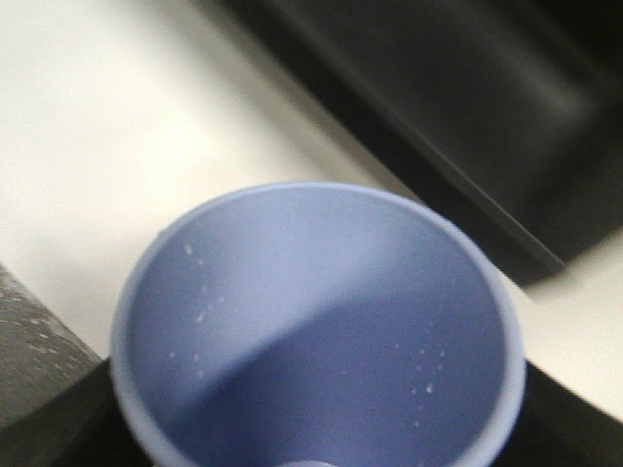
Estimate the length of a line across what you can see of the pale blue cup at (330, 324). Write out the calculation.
Real size ~ 8.1 cm
Endpoints: (113, 324), (518, 324)
Size in pixels = 518 - 113 = 405 px
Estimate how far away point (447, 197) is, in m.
0.228
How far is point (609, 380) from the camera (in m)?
0.294
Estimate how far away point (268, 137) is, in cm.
30.8
